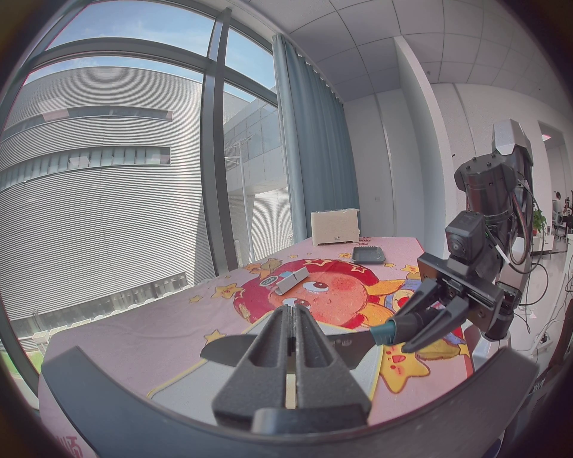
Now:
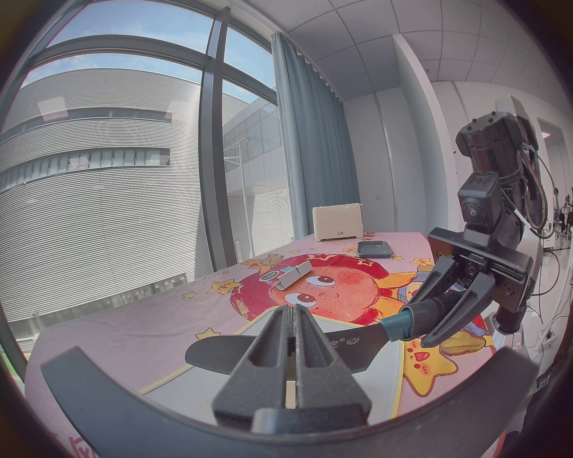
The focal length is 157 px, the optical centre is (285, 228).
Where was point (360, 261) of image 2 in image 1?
[354, 267]
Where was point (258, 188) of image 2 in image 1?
[258, 187]
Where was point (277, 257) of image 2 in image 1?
[276, 261]
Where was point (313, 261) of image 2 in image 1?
[310, 267]
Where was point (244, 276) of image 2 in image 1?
[245, 281]
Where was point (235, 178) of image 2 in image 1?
[235, 177]
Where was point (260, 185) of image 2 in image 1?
[260, 184]
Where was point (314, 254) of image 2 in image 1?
[311, 259]
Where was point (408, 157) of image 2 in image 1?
[407, 159]
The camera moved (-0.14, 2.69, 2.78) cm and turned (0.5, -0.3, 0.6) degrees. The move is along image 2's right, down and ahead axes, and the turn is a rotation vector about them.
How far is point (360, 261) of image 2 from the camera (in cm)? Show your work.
Same point in image 1: (354, 267)
Lens distortion: small
Corrected for the turn = (354, 267) rotated by (-0.5, 0.3, -0.6) degrees = (356, 268)
Parallax in y = 268 - 261 = 7 px, too small to triangulate
Depth ≈ 41.0 cm
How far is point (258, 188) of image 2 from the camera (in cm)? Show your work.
Same point in image 1: (258, 187)
Lens distortion: small
Corrected for the turn = (258, 187) rotated by (-0.5, 0.3, -0.6) degrees = (258, 189)
Parallax in y = 189 - 188 = 1 px, too small to triangulate
Depth ≈ 109.3 cm
